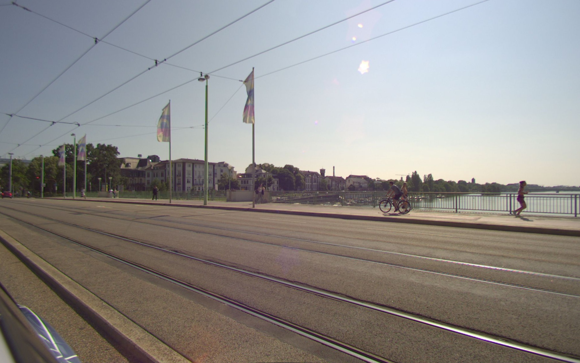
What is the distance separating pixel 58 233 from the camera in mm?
9692

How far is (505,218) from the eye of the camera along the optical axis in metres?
13.5

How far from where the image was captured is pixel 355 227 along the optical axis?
40.5 ft

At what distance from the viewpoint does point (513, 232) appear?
1105 centimetres

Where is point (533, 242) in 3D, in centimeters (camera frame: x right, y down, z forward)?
(732, 176, 889)

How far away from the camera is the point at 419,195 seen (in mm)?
18533

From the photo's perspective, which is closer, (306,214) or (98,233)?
(98,233)

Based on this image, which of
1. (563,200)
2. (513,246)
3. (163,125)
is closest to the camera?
(513,246)

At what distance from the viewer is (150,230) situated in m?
10.1

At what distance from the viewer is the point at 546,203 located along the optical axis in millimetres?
14629

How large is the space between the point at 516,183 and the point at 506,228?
12.4 ft

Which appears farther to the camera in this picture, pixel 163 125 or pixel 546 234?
pixel 163 125

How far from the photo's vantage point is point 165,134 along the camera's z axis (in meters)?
29.3

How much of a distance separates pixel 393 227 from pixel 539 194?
8.67 metres

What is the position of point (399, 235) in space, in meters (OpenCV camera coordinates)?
(3.80, 1.77, 10.05)

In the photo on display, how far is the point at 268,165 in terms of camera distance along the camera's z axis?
1072 inches

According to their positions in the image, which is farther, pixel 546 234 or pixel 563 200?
pixel 563 200

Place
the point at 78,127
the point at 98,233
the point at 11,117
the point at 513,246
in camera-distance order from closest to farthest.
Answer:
the point at 513,246 < the point at 98,233 < the point at 11,117 < the point at 78,127

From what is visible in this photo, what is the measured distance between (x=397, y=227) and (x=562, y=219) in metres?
7.41

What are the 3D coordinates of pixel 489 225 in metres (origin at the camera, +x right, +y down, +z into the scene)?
(7.99, 1.73, 11.82)

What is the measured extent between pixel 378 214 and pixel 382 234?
6600 mm

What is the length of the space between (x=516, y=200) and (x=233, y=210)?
54.8ft

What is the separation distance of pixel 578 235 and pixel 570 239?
1003 millimetres
